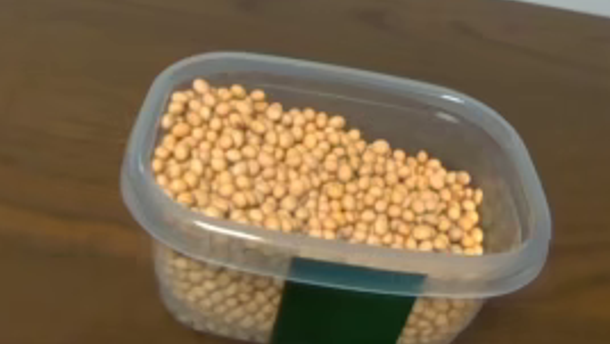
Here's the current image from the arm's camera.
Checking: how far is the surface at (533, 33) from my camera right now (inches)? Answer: 22.8 inches.
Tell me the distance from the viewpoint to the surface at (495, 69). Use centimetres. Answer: 51.7 centimetres.
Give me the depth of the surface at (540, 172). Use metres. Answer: 0.428 metres.
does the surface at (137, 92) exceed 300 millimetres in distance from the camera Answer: Yes.
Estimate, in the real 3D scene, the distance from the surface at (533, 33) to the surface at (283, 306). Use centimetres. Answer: 39.3 centimetres.
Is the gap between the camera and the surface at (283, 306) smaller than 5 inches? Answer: No.
